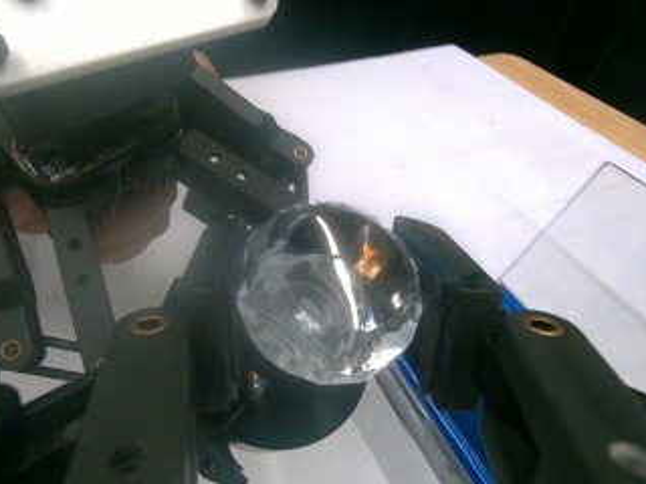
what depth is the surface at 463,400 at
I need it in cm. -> Its depth is about 8.1 centimetres.
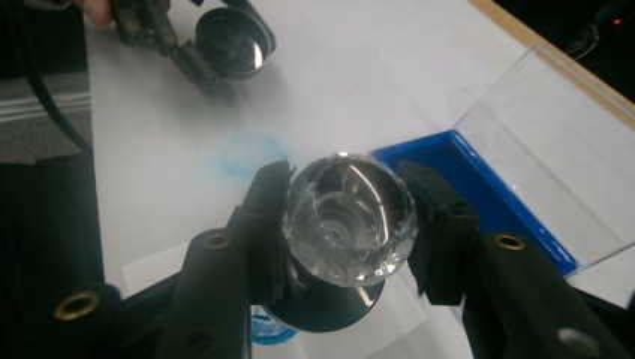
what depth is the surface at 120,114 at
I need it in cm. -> Its depth is about 25.2 centimetres.
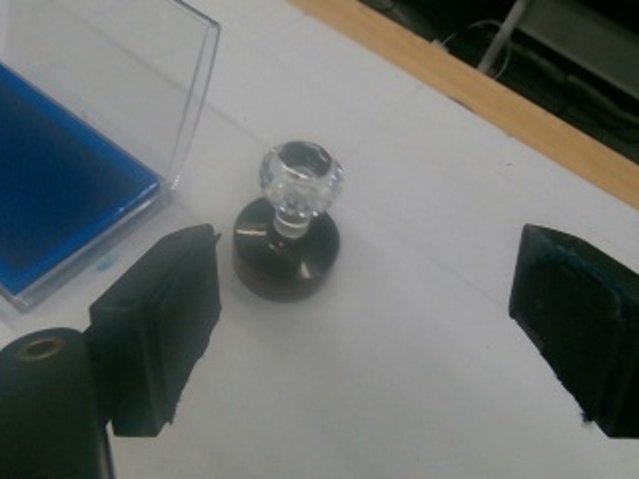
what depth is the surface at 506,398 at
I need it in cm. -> Its depth is about 21.5 centimetres.
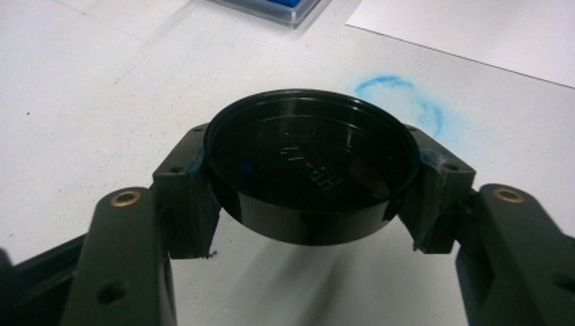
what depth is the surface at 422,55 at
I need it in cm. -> Its depth is about 16.9 centimetres.
